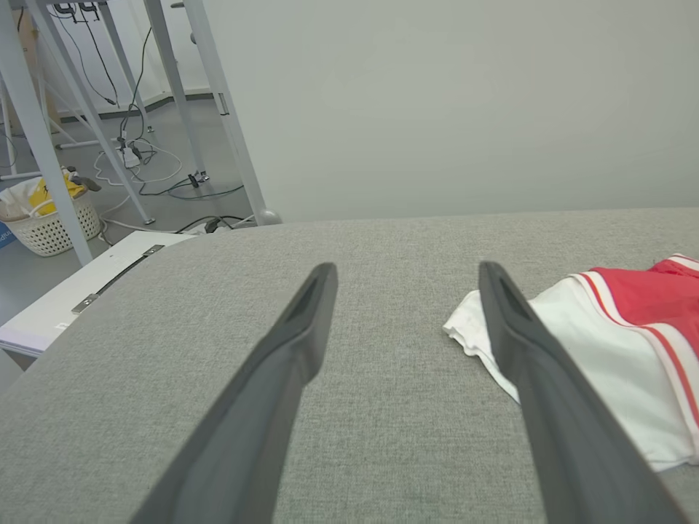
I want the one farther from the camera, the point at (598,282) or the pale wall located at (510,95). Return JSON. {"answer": "pale wall located at (510,95)"}
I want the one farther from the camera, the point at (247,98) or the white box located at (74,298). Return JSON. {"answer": "white box located at (74,298)"}
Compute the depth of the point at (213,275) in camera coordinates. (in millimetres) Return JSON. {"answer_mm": 347}
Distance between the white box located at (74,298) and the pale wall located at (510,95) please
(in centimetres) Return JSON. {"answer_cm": 81.3}
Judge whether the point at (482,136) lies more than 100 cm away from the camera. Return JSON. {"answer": false}
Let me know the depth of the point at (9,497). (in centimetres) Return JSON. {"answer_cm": 20.8}
